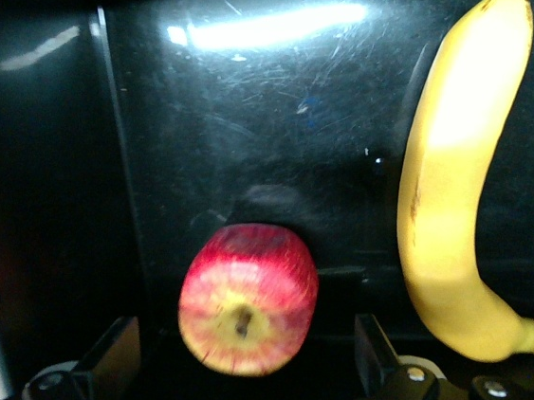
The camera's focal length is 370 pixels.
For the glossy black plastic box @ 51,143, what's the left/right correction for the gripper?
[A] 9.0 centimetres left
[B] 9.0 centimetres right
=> [A] 9.0 centimetres left
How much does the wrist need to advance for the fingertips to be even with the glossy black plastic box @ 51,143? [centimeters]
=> 0.8 centimetres
